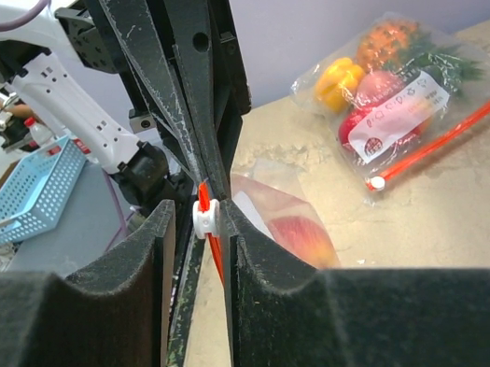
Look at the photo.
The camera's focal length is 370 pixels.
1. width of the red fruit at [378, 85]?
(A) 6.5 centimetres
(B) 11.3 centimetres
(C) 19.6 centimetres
(A)
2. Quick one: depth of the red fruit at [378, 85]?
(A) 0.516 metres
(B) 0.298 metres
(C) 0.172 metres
(A)
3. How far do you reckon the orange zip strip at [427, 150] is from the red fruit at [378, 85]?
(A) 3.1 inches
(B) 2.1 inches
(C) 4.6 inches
(C)
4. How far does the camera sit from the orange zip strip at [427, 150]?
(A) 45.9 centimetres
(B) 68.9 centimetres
(A)
